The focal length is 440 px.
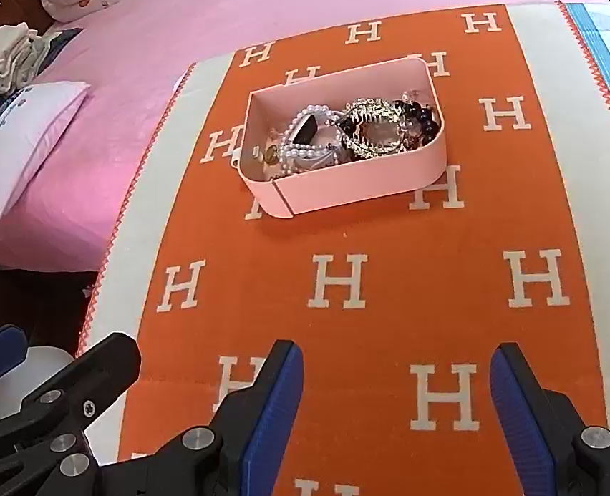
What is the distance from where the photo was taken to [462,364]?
267 millimetres

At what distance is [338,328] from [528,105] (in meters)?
0.271

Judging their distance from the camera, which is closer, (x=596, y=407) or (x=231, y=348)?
(x=596, y=407)

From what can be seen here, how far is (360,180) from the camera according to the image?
34.1cm

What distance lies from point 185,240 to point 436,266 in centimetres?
23.6

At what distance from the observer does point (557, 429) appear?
0.073m

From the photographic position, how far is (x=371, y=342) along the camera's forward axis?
0.978 feet

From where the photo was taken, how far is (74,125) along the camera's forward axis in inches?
36.73

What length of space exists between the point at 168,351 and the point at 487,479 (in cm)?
26.5

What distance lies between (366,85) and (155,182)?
25.5 cm

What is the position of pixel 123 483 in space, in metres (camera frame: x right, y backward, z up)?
(-0.039, -0.075, -0.047)

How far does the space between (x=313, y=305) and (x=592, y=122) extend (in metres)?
0.297

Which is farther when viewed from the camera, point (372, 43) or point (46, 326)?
point (46, 326)

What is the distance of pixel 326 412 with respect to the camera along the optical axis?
28.3 centimetres

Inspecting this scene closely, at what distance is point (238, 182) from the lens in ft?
1.404

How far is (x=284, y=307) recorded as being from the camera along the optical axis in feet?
1.105

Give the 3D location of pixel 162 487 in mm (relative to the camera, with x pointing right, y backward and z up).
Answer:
(-28, -69, -43)

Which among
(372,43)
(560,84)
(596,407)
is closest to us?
(596,407)

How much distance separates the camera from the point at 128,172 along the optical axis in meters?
0.759

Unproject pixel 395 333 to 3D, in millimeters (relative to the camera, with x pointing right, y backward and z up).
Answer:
(62, -295, -59)

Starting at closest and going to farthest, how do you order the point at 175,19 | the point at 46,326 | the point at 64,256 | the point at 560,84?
1. the point at 560,84
2. the point at 64,256
3. the point at 175,19
4. the point at 46,326

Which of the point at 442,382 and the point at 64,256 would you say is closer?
the point at 442,382

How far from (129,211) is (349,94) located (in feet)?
0.889
